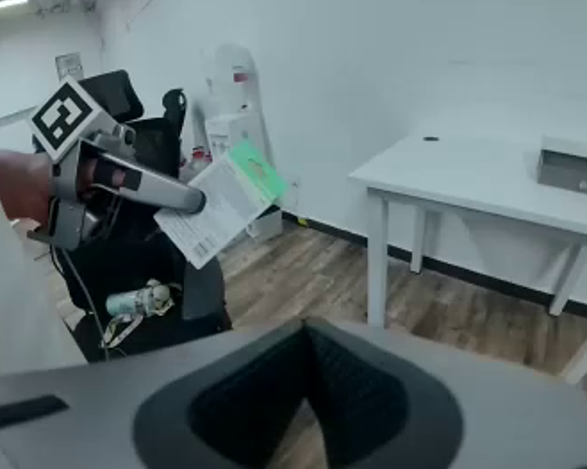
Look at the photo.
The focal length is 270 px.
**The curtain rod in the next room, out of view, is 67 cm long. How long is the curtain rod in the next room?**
67 cm

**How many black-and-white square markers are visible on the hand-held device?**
One

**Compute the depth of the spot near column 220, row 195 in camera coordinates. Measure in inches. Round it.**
about 10 inches

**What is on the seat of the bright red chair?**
The chair is black, not bright red; a bottle is on it.

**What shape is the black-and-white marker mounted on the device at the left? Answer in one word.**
Square

